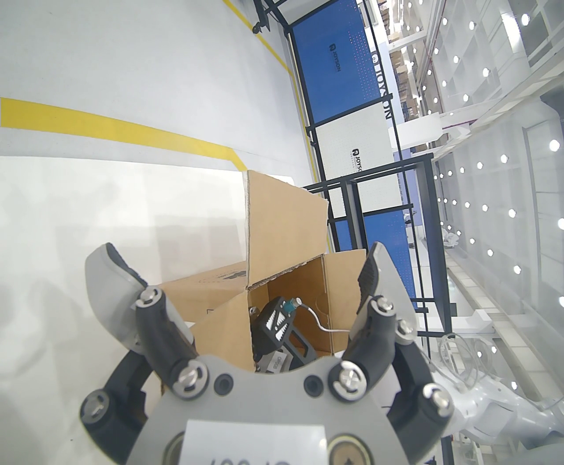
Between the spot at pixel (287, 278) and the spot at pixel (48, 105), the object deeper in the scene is the spot at pixel (48, 105).
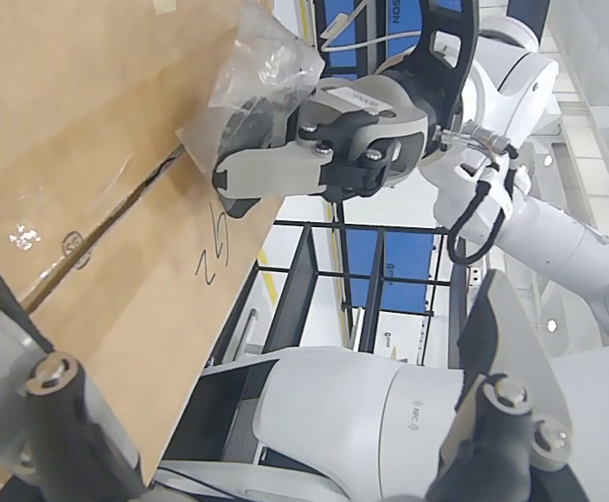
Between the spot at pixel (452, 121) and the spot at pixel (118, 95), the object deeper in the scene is the spot at pixel (452, 121).
